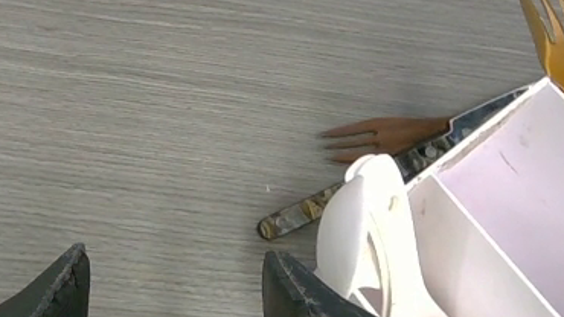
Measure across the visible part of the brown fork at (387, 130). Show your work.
True span ≈ 2.2 cm
Opposite edges: (385, 117), (392, 155)
Span in the image = √((392 - 385)² + (155 - 117)²) = 39 px
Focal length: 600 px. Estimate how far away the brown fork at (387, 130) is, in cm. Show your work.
Distance = focal length × true span / span in the image = 600 × 2.2 / 39 = 33.8 cm
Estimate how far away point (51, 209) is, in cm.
30.0
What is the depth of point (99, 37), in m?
0.33
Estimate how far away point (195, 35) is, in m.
0.33
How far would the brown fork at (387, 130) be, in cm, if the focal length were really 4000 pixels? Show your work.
Distance = focal length × true span / span in the image = 4000 × 2.2 / 39 = 225.6 cm
